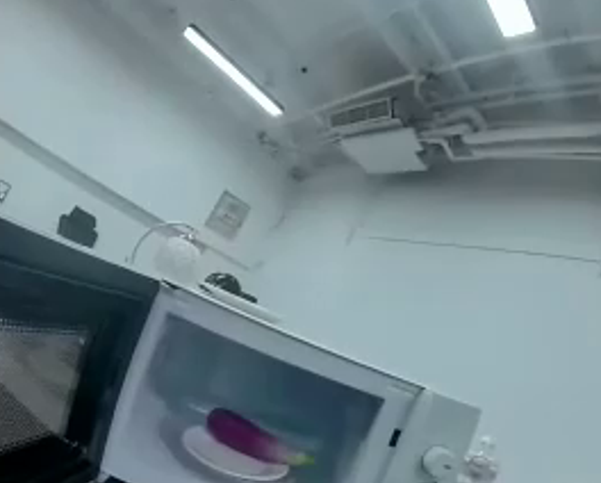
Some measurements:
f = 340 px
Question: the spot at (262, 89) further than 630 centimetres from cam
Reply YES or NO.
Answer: NO

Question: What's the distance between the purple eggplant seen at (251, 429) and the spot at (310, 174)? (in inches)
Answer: ~195.4 inches

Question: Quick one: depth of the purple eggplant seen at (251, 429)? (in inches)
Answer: ~16.1 inches

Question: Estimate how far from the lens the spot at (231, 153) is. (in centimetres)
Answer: ~468.8 centimetres

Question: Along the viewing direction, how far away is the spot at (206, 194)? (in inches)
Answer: ~179.7 inches

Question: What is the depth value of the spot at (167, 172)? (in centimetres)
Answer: ~428.6 centimetres

